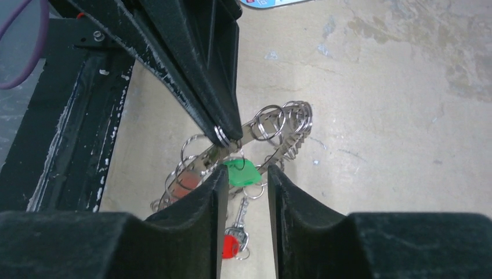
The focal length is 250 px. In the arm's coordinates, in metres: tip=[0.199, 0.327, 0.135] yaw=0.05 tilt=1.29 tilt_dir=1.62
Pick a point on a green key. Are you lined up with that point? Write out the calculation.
Green key: at (245, 176)
Where the gripper would land, going straight down: (248, 173)
Offset right in the image ≈ -0.002 m
Offset up in the image ≈ -0.002 m
Image right, in the arm's axes = (cos(yaw), sin(yaw)) = (cos(0.05), sin(0.05)) = (0.999, 0.050)
Image up, in the arm's axes = (-sin(yaw), cos(yaw)) = (-0.050, 0.999)
Move = offset right × image right + offset up × image up = -0.002 × (0.999, 0.050) + (-0.002) × (-0.050, 0.999) = (-0.002, -0.002) m
Goal = tip + move = (0.199, 0.327) + (-0.002, -0.002) = (0.197, 0.325) m
Length of the move = √((-0.002)² + (-0.002)²) = 0.003 m
Lined up (within 0.02 m)? 0.003 < 0.02, so yes
